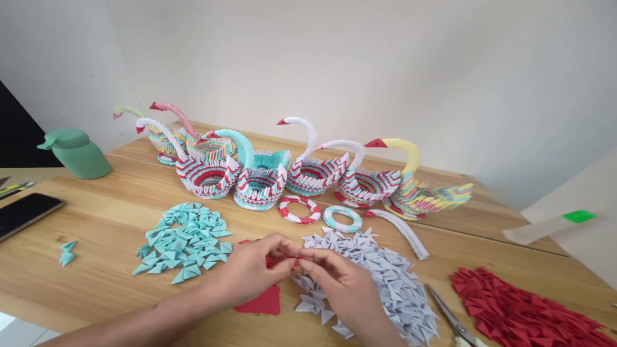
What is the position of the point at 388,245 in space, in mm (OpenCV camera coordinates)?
(156, 198, 443)

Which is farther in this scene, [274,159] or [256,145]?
[256,145]

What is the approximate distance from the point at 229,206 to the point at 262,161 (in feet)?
0.645

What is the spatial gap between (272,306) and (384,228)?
325mm

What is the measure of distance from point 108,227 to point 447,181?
1.007m

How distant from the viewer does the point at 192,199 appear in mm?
378

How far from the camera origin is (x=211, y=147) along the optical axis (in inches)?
19.00

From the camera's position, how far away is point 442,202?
1.641 feet

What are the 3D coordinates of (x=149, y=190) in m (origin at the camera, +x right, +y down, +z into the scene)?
(-0.366, 0.050, 0.359)

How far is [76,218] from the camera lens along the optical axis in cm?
24.8

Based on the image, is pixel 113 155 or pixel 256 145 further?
pixel 256 145

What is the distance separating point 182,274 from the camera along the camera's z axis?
9.36 inches

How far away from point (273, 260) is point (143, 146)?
23.38 inches

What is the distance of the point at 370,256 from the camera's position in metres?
0.380

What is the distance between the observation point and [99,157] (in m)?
0.324

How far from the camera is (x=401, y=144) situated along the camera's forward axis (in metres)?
0.465

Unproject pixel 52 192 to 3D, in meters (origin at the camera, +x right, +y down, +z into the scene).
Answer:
(-0.532, 0.052, 0.268)

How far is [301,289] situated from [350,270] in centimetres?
11.6

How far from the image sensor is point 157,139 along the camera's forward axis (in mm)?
412

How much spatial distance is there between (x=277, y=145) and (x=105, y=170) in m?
0.586
